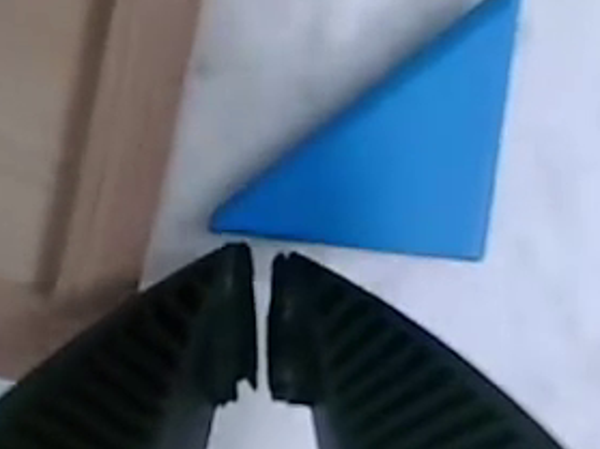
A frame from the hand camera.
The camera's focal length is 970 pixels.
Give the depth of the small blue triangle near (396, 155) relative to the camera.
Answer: ~126 mm
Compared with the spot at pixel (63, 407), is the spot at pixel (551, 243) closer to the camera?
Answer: No
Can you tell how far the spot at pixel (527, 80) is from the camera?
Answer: ~130 mm
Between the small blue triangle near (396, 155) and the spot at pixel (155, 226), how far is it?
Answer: ~36 mm
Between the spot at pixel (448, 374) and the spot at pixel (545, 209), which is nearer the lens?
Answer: The spot at pixel (448, 374)
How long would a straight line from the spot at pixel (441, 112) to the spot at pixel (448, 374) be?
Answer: ~36 mm
